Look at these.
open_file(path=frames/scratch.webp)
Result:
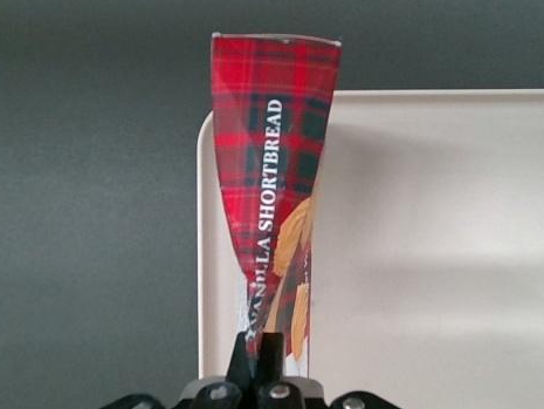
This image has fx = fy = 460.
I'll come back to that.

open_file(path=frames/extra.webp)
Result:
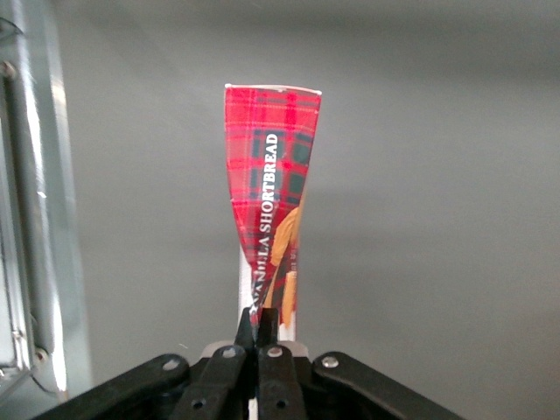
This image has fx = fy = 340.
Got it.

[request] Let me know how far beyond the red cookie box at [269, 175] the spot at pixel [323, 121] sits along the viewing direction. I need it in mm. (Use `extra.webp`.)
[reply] 425 mm.
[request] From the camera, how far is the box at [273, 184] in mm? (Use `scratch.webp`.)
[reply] 141 mm.
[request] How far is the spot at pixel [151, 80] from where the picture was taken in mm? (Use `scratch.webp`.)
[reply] 288 mm.
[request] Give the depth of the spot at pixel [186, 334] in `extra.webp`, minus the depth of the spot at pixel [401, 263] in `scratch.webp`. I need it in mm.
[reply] 349 mm.
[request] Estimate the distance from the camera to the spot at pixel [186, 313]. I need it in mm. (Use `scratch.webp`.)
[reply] 284 mm.
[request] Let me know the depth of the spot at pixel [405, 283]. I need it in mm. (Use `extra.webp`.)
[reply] 616 mm.
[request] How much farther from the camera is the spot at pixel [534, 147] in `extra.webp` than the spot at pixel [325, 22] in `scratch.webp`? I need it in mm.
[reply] 296 mm.
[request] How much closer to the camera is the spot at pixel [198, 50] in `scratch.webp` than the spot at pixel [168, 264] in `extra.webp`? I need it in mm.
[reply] 315 mm.
